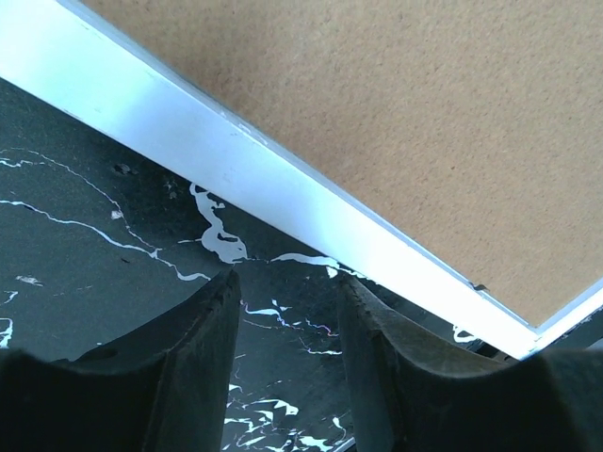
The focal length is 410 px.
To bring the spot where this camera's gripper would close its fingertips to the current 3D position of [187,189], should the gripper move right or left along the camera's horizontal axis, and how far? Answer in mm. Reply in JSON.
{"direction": "left", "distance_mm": 29}

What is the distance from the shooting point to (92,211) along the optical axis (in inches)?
4.60

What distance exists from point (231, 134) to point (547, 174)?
0.130 m

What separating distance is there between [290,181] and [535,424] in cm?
9.9

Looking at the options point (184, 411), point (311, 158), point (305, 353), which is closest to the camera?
point (184, 411)

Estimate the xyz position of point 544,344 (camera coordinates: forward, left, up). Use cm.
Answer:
(23.5, -14.0, -6.8)

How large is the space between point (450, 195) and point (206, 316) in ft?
0.341

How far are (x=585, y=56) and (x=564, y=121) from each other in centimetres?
2.5

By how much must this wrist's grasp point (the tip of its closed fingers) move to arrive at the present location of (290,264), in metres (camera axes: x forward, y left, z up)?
(0.008, -0.001, 0.004)

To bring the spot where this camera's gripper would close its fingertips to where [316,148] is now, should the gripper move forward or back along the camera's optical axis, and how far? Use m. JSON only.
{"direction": "back", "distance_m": 0.023}

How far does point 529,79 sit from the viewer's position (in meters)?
0.132

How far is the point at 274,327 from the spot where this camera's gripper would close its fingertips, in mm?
38

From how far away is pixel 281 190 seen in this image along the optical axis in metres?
0.126

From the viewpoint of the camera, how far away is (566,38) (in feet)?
0.402

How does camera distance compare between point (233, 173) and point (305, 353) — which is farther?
point (305, 353)

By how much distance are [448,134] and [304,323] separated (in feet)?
0.326

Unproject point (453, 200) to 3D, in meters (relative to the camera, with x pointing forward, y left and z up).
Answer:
(0.157, -0.058, 0.010)

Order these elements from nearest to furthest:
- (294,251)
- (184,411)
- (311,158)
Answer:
(184,411)
(311,158)
(294,251)

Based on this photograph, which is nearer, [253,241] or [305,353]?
[253,241]

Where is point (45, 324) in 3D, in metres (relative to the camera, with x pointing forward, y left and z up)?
(0.135, 0.087, -0.034)

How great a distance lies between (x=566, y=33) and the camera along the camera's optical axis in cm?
12.1

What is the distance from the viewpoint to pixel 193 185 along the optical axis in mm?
123

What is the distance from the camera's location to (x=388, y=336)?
8.6 centimetres

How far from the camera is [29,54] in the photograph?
0.084 m

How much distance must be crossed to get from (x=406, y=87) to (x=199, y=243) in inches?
3.25

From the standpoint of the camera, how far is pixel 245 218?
0.137m

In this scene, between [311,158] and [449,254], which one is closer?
[311,158]
